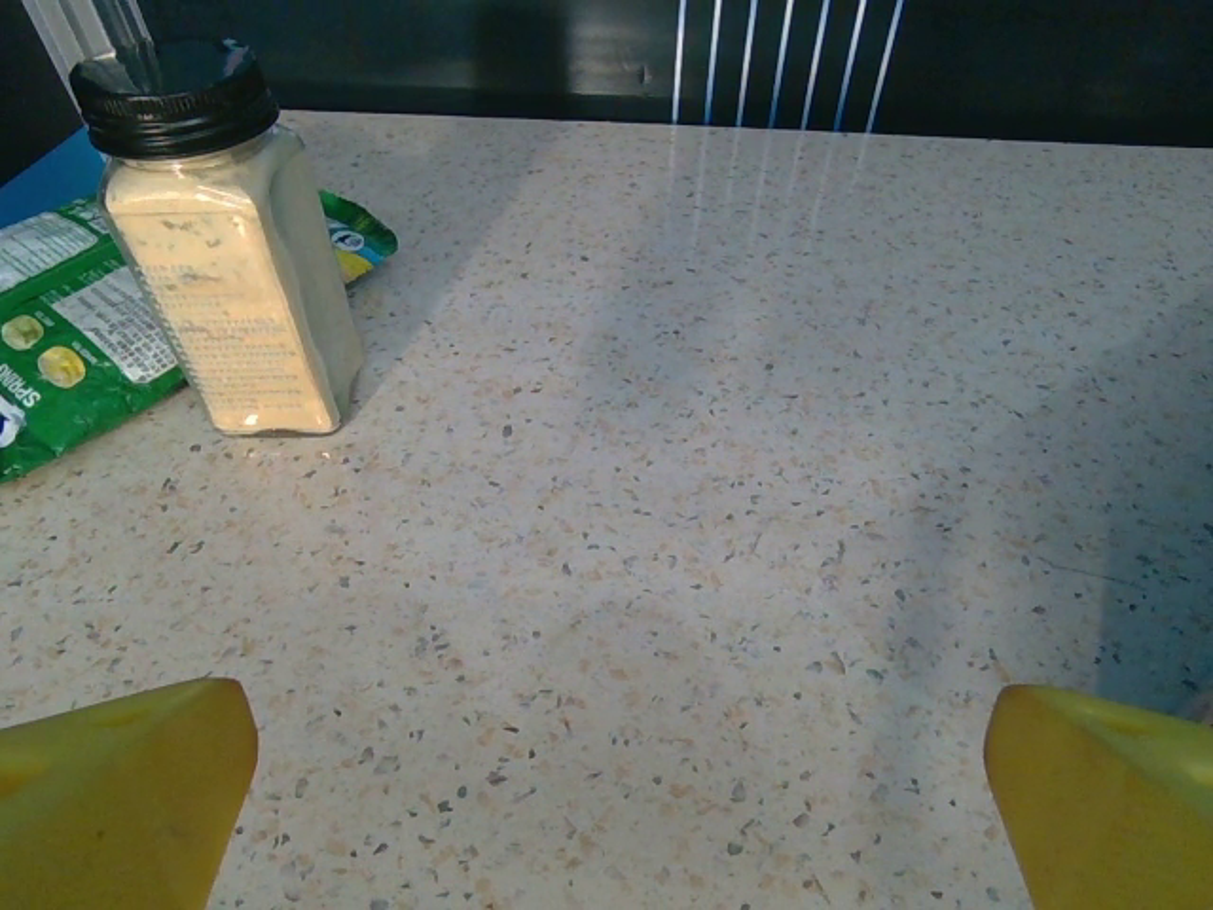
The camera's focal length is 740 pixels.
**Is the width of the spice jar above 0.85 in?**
yep

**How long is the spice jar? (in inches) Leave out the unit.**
4.2

